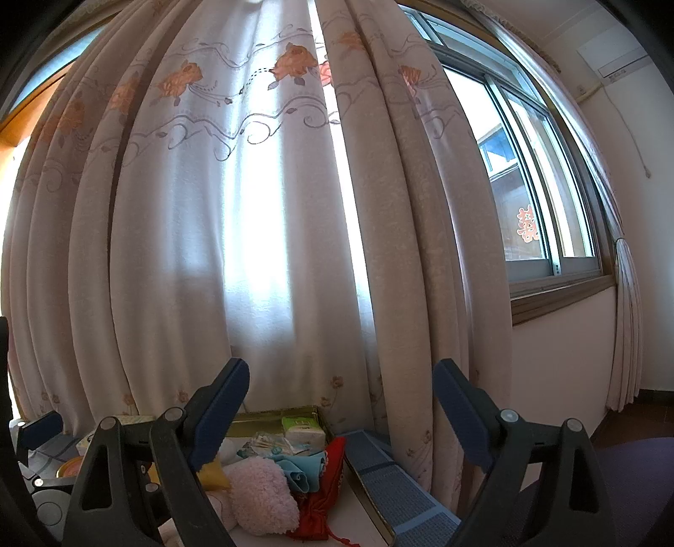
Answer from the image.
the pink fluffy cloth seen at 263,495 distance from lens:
5.4 inches
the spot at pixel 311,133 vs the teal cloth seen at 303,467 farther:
The spot at pixel 311,133
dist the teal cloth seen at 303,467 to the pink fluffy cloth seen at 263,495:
1.8 inches
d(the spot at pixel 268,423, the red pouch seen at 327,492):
7.6 inches
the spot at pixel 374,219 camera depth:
10.4 inches
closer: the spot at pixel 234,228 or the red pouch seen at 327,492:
The red pouch seen at 327,492
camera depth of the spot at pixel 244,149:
13.3 inches
